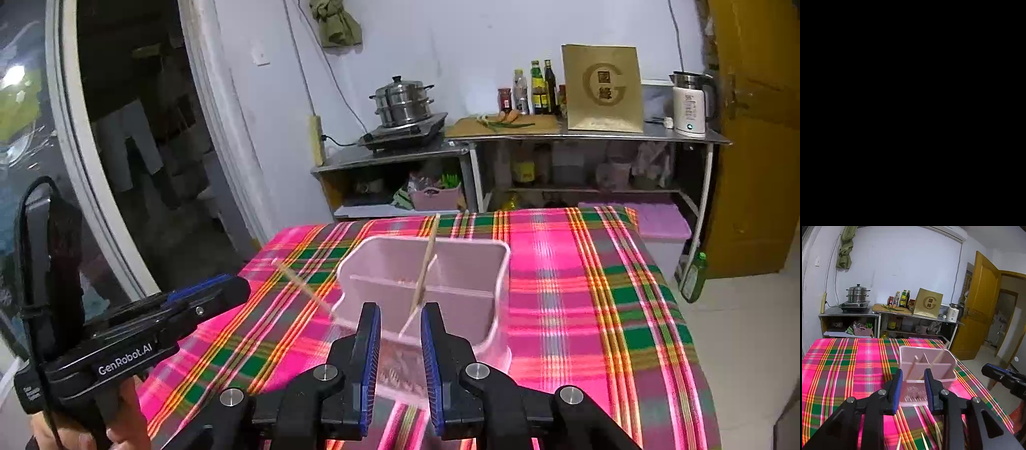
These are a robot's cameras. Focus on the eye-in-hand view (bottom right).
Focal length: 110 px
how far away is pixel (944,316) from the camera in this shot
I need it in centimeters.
138.6 cm
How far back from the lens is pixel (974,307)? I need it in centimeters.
139.5 cm
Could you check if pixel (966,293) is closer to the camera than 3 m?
Yep
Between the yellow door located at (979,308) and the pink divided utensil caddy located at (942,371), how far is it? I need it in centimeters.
163.0 cm
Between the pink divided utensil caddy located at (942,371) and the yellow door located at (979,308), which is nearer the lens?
The pink divided utensil caddy
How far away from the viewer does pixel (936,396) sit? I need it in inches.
2.8 in
